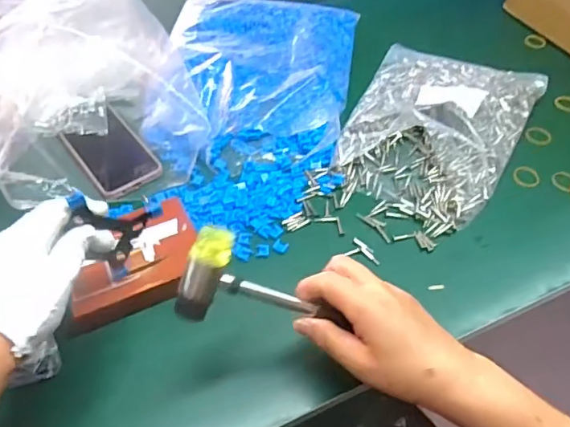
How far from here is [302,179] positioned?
0.616m

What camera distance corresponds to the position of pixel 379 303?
1.253 feet

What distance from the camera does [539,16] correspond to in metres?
0.844

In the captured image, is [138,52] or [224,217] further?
[138,52]

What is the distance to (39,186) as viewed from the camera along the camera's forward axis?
57.3 centimetres

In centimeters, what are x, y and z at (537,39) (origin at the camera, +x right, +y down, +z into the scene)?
(40.2, -27.7, 83.6)

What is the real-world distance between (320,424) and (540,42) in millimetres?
875

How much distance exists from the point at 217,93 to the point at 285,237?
0.225m

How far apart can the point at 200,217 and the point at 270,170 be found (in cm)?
11.1

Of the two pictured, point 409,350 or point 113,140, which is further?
point 113,140

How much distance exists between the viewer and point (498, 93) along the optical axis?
0.687m

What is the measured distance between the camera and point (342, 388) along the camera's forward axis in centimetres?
44.9

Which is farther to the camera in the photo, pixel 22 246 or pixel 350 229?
pixel 350 229

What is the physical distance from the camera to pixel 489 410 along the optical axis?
14.01 inches

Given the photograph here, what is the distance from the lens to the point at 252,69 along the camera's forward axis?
2.338 ft

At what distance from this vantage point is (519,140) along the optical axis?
0.669m

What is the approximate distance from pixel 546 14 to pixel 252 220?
24.13 inches

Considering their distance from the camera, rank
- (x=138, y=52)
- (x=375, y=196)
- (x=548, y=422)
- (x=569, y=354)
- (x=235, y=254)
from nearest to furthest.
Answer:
(x=548, y=422)
(x=235, y=254)
(x=375, y=196)
(x=138, y=52)
(x=569, y=354)

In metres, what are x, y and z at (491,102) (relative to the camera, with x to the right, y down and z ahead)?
(0.267, -0.144, 0.674)

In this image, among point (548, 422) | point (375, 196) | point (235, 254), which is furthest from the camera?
point (375, 196)

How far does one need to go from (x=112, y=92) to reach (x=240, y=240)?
30.1cm

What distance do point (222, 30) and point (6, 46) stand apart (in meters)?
0.296

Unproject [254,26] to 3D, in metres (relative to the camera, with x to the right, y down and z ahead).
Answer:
(-0.047, -0.278, 0.766)
